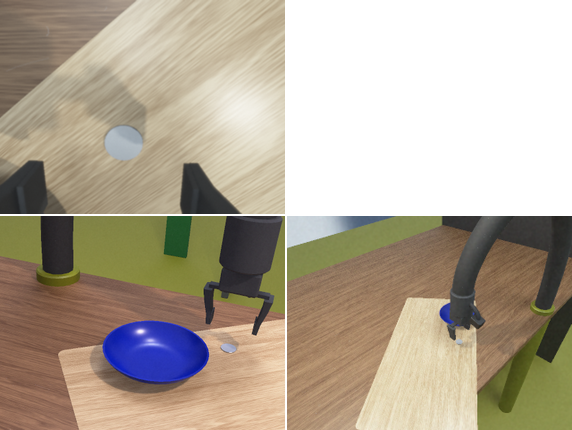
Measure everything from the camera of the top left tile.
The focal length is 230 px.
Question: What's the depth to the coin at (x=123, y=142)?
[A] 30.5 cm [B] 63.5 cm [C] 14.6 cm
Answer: [C]

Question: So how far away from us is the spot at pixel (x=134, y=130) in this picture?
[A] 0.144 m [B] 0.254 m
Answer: [A]

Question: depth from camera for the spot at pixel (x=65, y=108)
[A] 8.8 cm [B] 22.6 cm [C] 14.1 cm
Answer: [C]

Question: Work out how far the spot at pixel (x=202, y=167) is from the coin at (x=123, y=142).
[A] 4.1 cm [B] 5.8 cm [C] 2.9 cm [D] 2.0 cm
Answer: [B]

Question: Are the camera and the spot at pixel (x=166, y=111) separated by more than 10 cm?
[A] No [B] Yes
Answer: [B]

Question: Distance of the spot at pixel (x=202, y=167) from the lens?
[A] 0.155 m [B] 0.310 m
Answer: [A]

